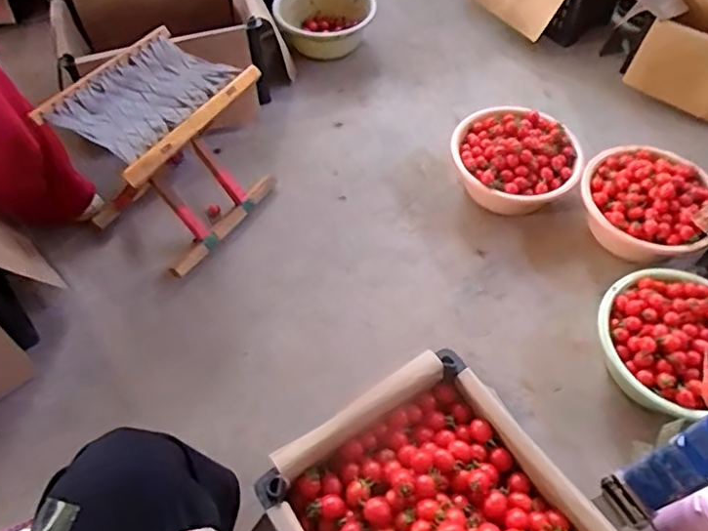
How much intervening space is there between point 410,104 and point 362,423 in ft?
3.039

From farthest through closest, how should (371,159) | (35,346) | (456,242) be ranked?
(371,159), (456,242), (35,346)

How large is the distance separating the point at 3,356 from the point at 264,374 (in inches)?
16.57

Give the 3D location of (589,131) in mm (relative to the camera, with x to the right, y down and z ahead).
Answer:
(569, -325, 1376)

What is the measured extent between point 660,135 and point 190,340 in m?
1.175

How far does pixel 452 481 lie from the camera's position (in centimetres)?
63.3

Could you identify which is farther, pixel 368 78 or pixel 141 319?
pixel 368 78

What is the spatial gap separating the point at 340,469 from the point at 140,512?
0.235 metres

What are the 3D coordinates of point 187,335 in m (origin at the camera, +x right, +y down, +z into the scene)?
(-0.307, 0.128, 1.055)

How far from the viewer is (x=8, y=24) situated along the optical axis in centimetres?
147.7

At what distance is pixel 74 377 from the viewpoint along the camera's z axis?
0.994 metres

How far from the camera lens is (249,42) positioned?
4.055 feet

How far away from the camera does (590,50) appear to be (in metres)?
1.476

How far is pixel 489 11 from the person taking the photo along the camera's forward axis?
1465mm

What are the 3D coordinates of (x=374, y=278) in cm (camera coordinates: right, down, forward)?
(4.0, 2.5, 111.5)

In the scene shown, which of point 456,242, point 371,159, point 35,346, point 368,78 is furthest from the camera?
point 368,78

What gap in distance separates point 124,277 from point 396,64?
846 millimetres

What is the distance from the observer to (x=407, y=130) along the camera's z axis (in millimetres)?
1329

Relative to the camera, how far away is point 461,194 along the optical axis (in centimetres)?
120.6

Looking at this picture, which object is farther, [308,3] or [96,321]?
[308,3]

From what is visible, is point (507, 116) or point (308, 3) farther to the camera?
point (308, 3)

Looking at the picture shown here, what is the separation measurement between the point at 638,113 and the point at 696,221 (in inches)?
18.91

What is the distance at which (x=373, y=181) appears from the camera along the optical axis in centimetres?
123.4
